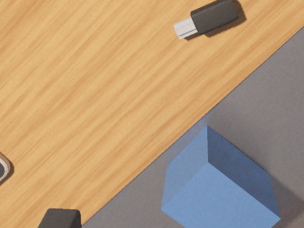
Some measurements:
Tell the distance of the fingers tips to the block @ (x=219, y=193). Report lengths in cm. Close to 20.9 cm.
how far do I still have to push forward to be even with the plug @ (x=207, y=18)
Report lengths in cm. 22.5 cm along the approach axis.
